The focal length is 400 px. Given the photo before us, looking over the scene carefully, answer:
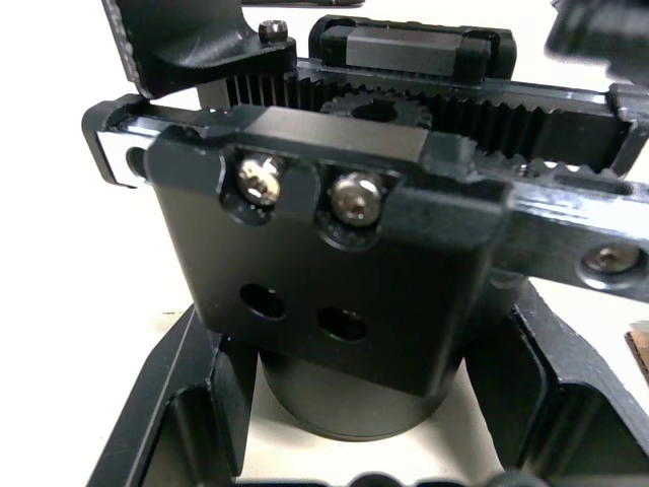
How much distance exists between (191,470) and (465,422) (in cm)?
5.5

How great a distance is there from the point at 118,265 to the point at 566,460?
11.4cm

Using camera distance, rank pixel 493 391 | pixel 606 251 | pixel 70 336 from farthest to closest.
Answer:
pixel 70 336, pixel 493 391, pixel 606 251

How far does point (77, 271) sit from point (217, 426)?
0.077 meters

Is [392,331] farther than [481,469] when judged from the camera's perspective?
No

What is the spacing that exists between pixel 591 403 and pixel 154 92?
7.7 cm

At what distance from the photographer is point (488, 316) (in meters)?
0.062

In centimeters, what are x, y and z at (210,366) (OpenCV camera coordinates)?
(-1.7, 2.0, 6.1)

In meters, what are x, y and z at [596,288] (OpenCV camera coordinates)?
(0.034, 0.006, 0.049)

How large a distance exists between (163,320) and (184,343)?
4.0 centimetres

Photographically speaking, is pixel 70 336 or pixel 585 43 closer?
pixel 585 43

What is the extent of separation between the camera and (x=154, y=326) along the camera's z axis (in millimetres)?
100

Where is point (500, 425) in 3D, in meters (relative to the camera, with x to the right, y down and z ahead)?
(0.030, 0.032, 0.068)

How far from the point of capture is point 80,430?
0.270ft

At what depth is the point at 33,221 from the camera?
5.12 inches

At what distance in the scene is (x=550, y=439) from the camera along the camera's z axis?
0.200 ft

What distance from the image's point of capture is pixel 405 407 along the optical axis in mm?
70

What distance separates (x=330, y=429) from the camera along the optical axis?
0.077m

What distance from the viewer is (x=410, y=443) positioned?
81 millimetres

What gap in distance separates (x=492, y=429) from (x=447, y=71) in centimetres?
6.1

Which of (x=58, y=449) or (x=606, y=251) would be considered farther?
(x=58, y=449)

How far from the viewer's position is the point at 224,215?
0.158ft

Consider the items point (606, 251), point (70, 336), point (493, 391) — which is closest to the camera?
point (606, 251)
